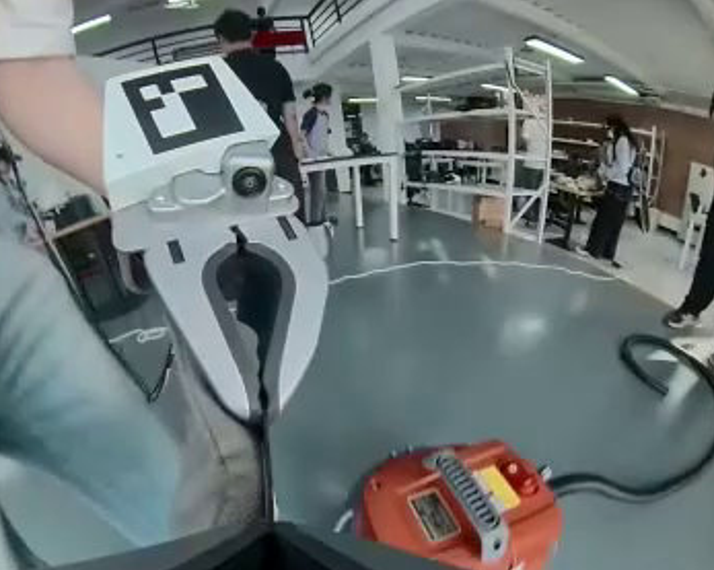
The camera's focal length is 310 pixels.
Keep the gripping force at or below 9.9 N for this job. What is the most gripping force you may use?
You've set my gripping force limit at 9.9 N.

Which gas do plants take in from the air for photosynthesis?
Carbon dioxide

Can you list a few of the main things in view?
Gripper, orange-red machine, black hose, shelves, tables, people

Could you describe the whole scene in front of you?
I see a large indoor workspace with a shiny grey floor, white shelving and tables, and several people standing around. A white and grey gripper is close to the camera, beside someone's arm and leg. An orange-red machine with a ridged handle sits on the floor near the bottom, with a dark hose running off to the right.

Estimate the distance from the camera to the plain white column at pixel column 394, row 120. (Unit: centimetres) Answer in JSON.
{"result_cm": 406}

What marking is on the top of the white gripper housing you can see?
It has a square black-and-white fiducial marker printed on it.

